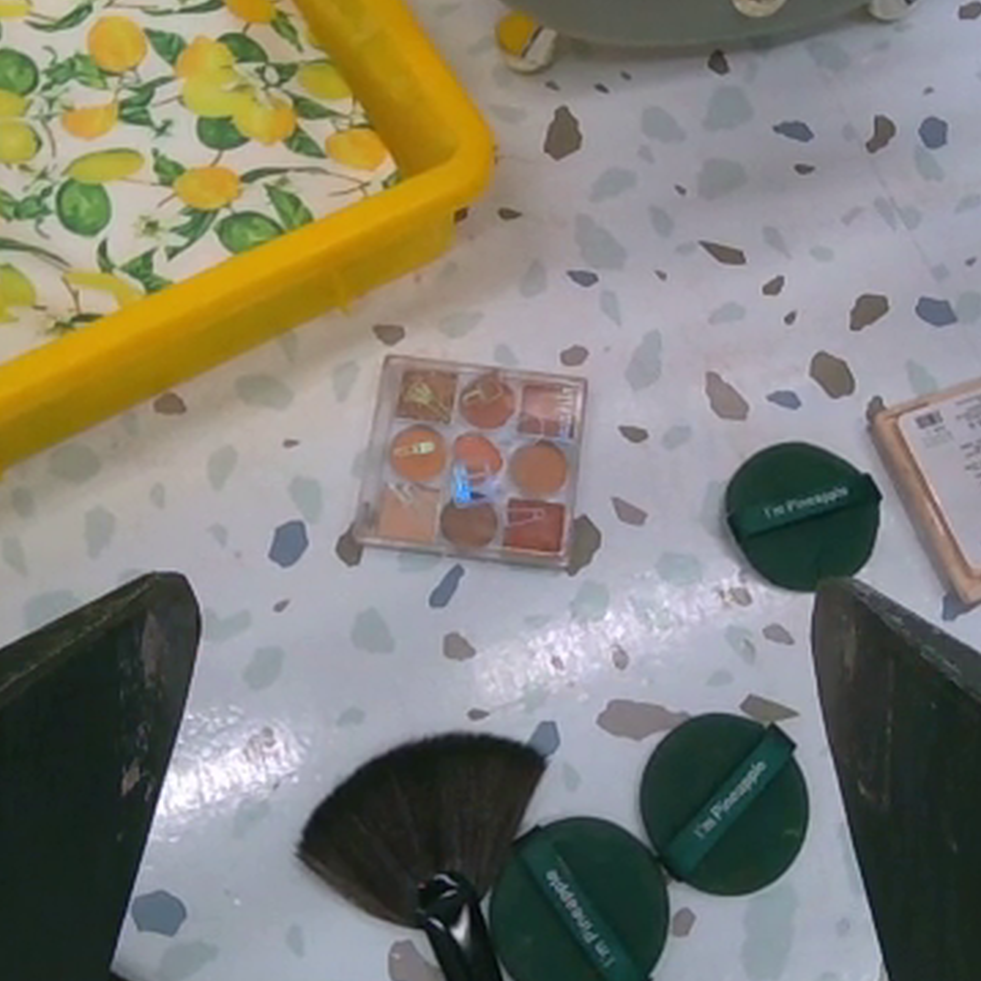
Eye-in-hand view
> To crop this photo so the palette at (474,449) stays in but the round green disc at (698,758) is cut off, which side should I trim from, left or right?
Right
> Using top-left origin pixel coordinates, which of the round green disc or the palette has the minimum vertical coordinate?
The palette
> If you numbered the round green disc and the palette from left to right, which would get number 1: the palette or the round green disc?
The palette
